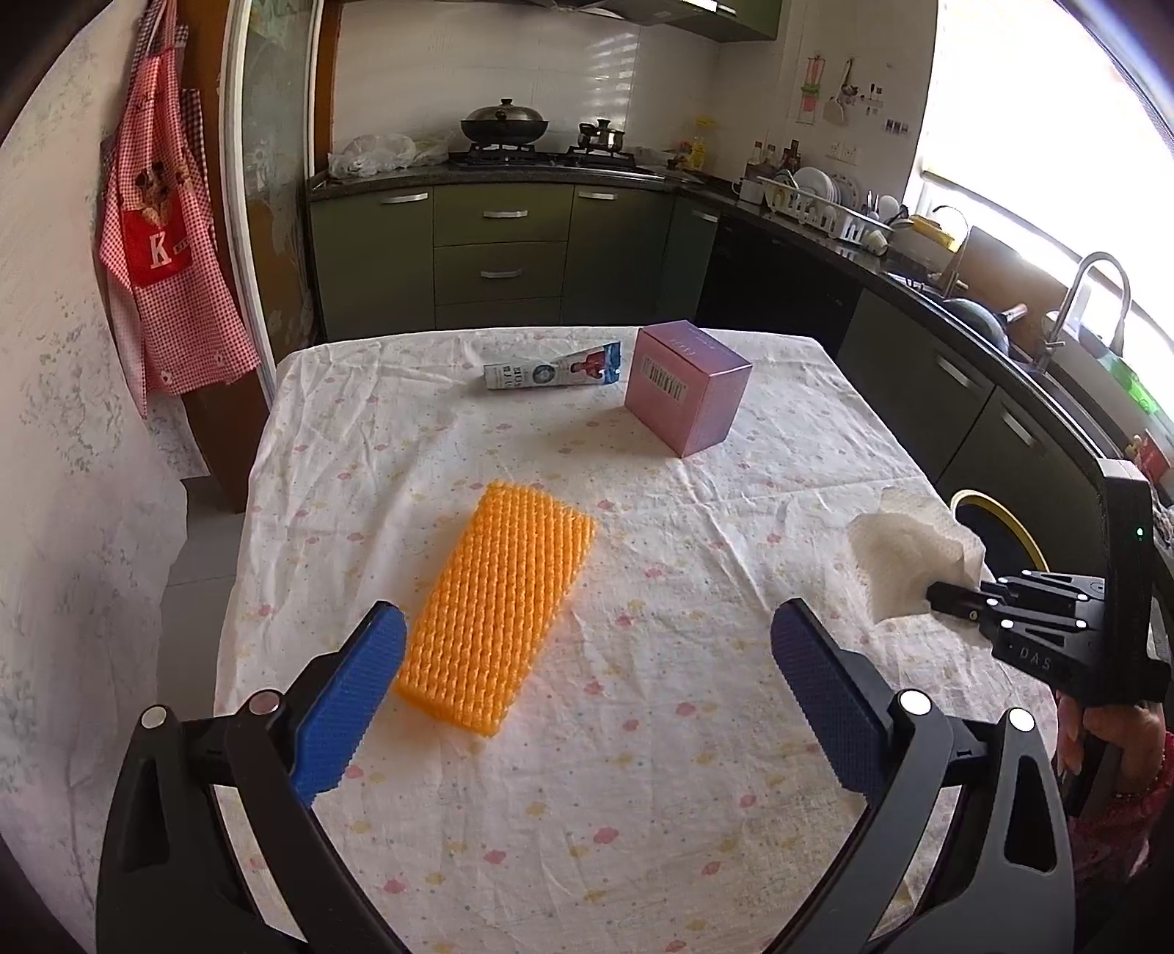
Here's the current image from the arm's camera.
- The pink box width?
[A] 2.4 inches
[B] 1.6 inches
[C] 3.7 inches
[D] 5.8 inches
- [C] 3.7 inches
- the depth at the pink box?
[A] 4.3 inches
[B] 12.3 inches
[C] 20.8 inches
[D] 7.3 inches
- [B] 12.3 inches
